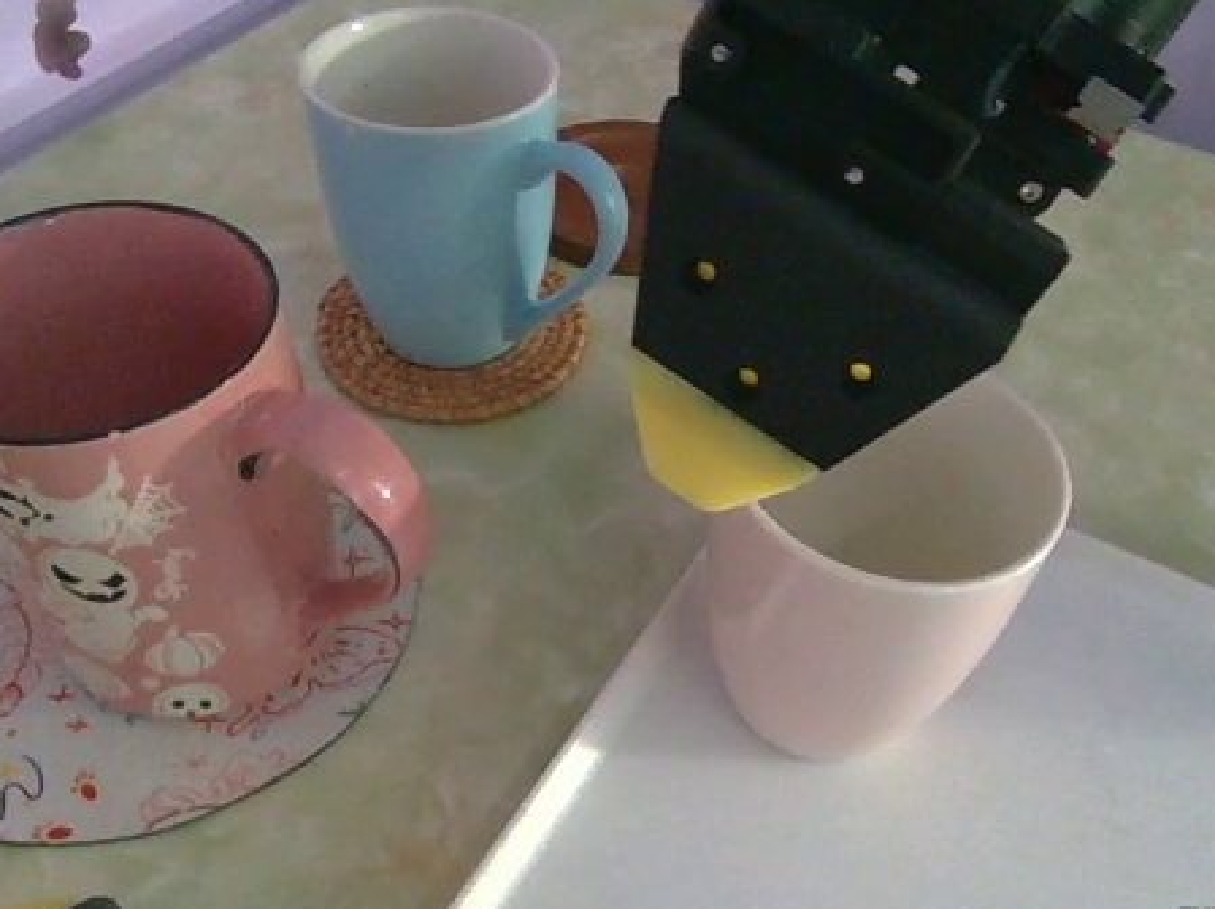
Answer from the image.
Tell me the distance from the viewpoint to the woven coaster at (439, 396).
Around 15.7 inches.
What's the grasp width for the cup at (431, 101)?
Around 3.4 inches.
